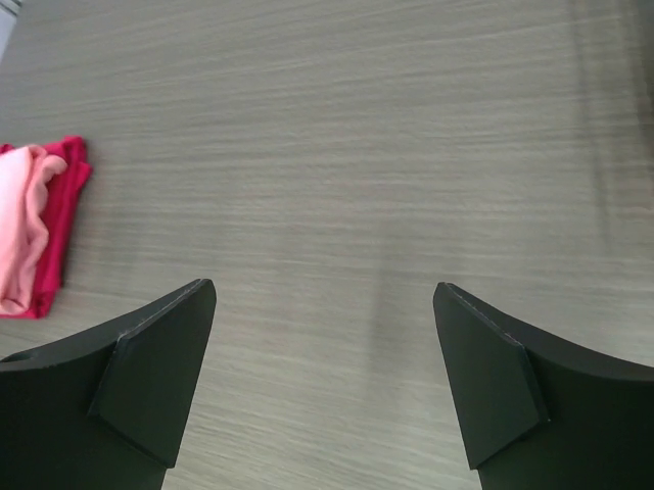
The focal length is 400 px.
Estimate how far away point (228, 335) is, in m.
0.36
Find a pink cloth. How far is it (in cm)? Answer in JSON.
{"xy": [28, 167], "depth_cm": 44.9}
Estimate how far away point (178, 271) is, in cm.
40.3
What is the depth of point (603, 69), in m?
0.30
